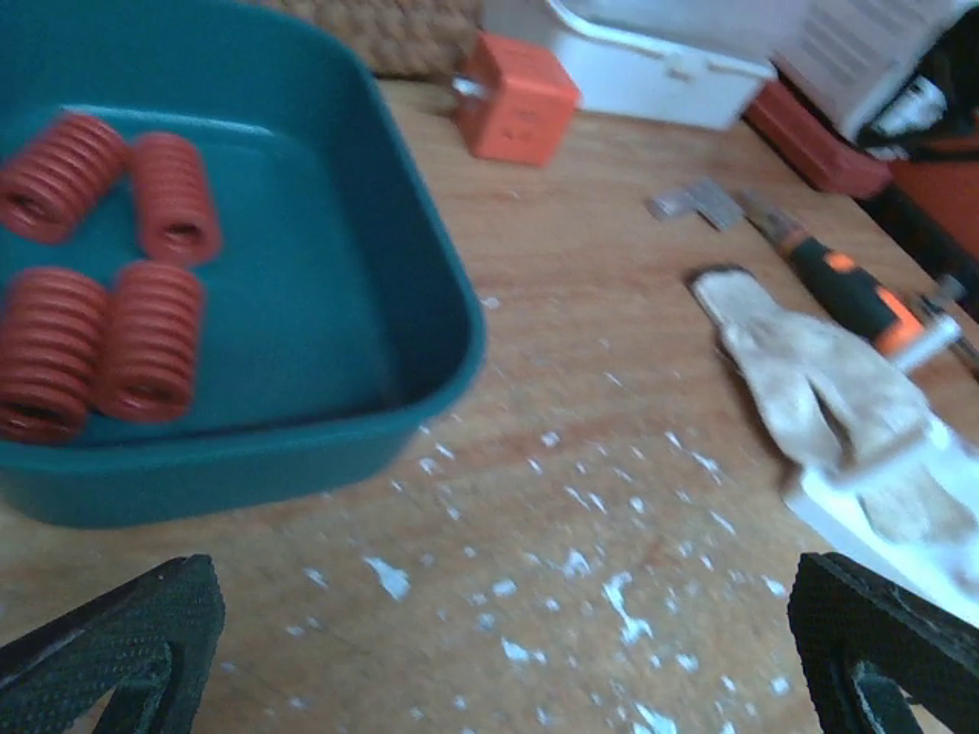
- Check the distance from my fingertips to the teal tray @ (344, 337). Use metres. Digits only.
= 0.19
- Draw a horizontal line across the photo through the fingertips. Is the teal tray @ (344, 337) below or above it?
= above
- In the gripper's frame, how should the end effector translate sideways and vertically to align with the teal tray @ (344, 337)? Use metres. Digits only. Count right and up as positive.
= -0.07, -0.03
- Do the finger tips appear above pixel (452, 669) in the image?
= yes
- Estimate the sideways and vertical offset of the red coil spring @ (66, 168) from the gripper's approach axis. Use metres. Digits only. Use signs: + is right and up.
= -0.17, 0.04
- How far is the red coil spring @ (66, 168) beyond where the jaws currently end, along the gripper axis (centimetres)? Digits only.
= 17
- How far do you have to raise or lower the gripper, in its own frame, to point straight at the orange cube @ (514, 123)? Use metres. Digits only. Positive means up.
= 0.05
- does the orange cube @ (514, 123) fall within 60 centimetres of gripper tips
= yes
